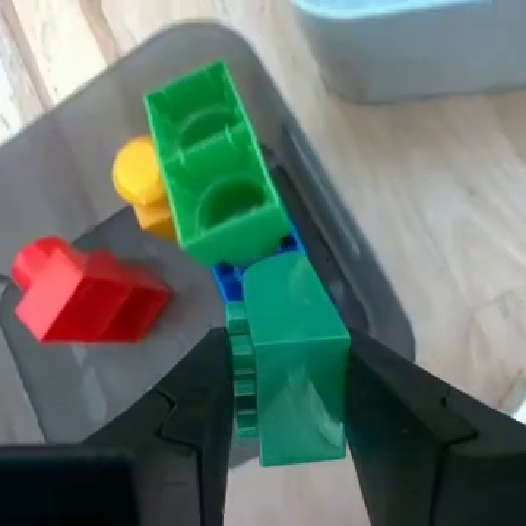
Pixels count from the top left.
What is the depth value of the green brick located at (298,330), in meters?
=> 0.095 meters
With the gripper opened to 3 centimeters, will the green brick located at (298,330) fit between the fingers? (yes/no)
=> yes
